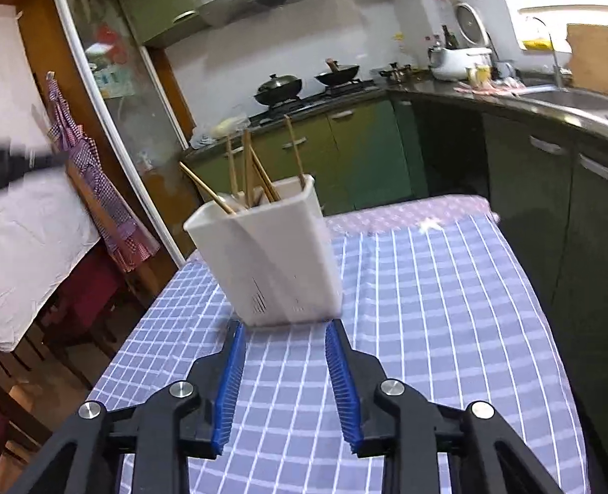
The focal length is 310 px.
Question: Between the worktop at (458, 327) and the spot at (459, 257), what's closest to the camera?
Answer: The worktop at (458, 327)

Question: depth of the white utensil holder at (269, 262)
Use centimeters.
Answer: ~32.4 cm

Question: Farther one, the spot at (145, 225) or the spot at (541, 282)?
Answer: The spot at (145, 225)

